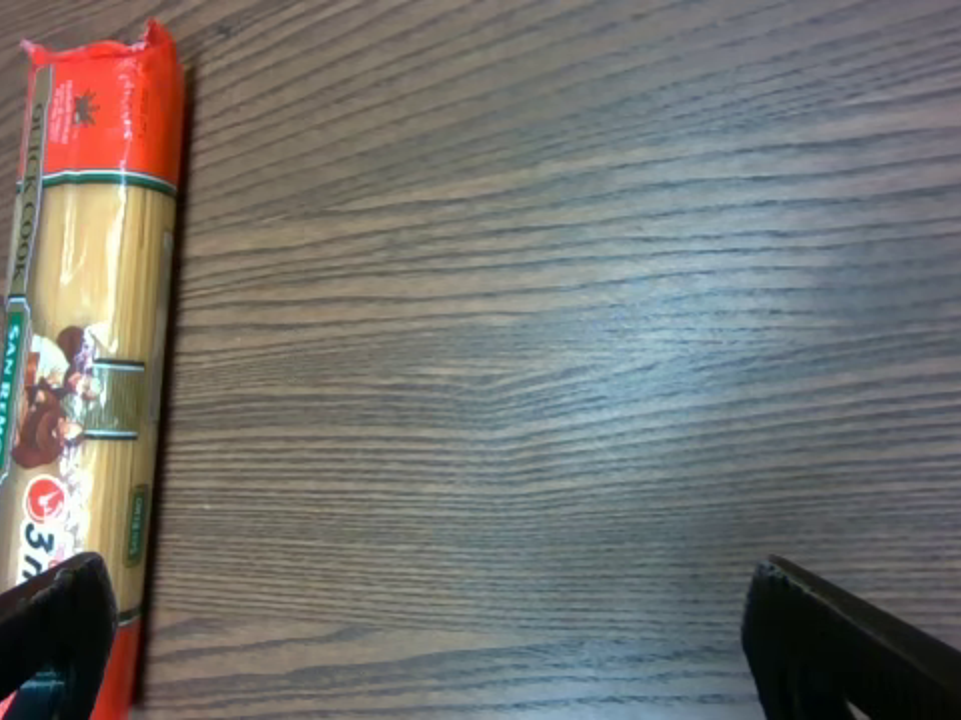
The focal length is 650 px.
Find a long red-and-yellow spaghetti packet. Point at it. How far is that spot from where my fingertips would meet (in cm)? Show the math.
Where the fingertips would meet: at (425, 595), depth: about 9.5 cm
Long red-and-yellow spaghetti packet: at (93, 241), depth: about 26.0 cm
Ahead = object depth - fingertip depth = 26.0 - 9.5 = 16.5 cm
Right of the fingertips: about -13.4 cm
Down from the fingertips: about -8.2 cm
Distance = sqrt(ahead^2 + right^2 + down^2) = sqrt(16.5^2 + (-13.4)^2 + (-8.2)^2) = 22.8 cm
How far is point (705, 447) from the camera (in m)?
0.205
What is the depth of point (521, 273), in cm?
23.0
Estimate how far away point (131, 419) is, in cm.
26.2
